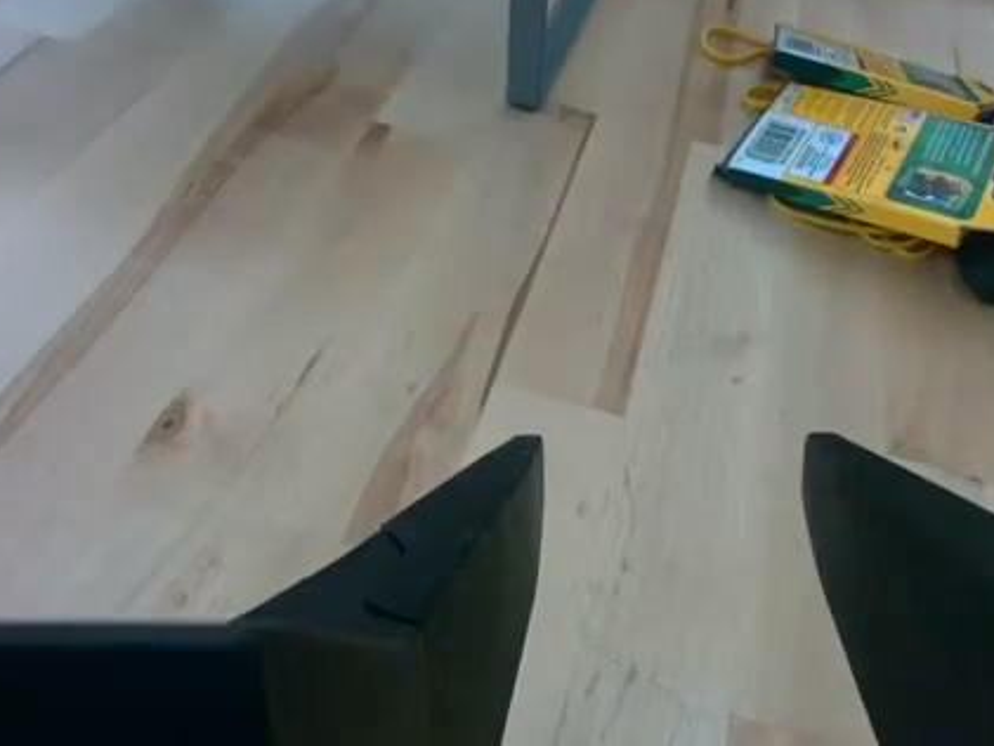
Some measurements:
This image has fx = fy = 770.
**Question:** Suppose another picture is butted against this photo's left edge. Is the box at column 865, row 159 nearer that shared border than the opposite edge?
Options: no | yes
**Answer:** no

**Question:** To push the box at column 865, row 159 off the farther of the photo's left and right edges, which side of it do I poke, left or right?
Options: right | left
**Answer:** right

